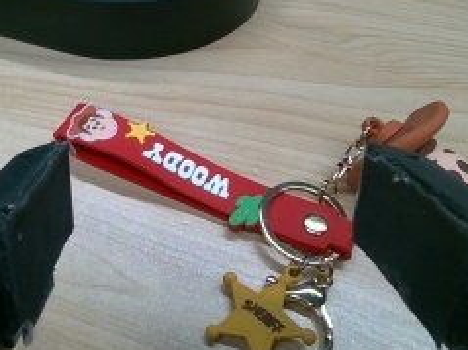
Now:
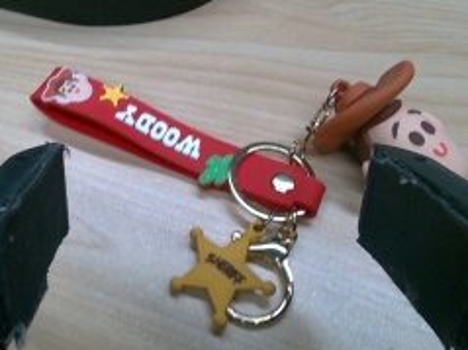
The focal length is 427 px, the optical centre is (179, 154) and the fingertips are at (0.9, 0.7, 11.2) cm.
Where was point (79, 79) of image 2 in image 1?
[103, 115]
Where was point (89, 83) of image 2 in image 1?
[114, 119]
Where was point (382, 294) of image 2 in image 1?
[422, 341]
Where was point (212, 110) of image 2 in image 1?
[236, 147]
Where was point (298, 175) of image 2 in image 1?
[330, 215]
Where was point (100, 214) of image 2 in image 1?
[129, 256]
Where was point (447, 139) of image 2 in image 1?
out of view
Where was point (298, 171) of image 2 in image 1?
[330, 211]
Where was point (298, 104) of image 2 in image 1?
[323, 141]
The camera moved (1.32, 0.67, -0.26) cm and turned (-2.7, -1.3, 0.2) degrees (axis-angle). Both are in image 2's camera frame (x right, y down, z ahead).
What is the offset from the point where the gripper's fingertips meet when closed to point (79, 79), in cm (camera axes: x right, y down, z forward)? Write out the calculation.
In image 1: (103, 115)
Lens distortion: small
With the camera's turn undone = (103, 115) rotated by (2.7, 1.3, -0.2) degrees = (112, 95)
Disparity in x = 112 - 79 = 33 px
Pixels from centre = 112 - 179 = -67 px
Depth = (focal length · move right - pixels from centre · move ahead) / disparity = (427 · 1.32 - (-67) · (-0.26)) / 33 = (563.64 - 17.42) / 33 = 546.22 / 33 = 16.6 cm
Right of the camera = (x - centre x) · depth / focal length = (79 - 179) · 16.6 / 427 = -3.9 cm
Down from the camera = (y - centre y) · depth / focal length = (79 - 154) · 16.6 / 427 = -2.9 cm
From the fingertips = (right, down, depth) - fingertips = (-3.9, -2.9, 16.6) - (0.9, 0.7, 11.2) = (-4.8, -3.6, 5.4) cm
Between the fingers? no
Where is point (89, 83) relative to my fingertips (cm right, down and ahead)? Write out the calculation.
In image 1: (114, 119)
Lens distortion: small
With the camera's turn undone = (114, 119) rotated by (2.7, 1.3, -0.2) degrees = (123, 99)
Disparity in x = 123 - 89 = 34 px
Pixels from centre = 123 - 179 = -56 px
Depth = (focal length · move right - pixels from centre · move ahead) / disparity = (427 · 1.32 - (-56) · (-0.26)) / 34 = (563.64 - 14.56) / 34 = 549.08 / 34 = 16.1 cm
Right of the camera = (x - centre x) · depth / focal length = (89 - 179) · 16.1 / 427 = -3.4 cm
Down from the camera = (y - centre y) · depth / focal length = (83 - 154) · 16.1 / 427 = -2.7 cm
From the fingertips = (right, down, depth) - fingertips = (-3.4, -2.7, 16.1) - (0.9, 0.7, 11.2) = (-4.3, -3.4, 4.9) cm
Between the fingers? no
